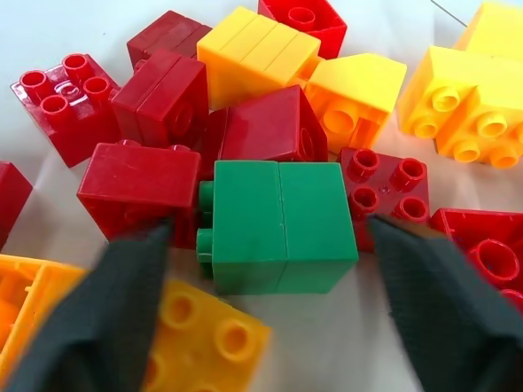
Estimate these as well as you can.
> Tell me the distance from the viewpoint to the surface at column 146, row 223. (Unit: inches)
Around 3.8in.
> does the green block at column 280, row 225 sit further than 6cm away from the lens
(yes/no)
Yes
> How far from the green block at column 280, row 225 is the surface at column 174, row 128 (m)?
Around 0.049m.
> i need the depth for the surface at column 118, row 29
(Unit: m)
I'd say 0.173m.
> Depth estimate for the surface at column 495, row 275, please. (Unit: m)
It's roughly 0.100m from the lens.
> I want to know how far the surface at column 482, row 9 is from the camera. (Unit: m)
Roughly 0.152m from the viewpoint.
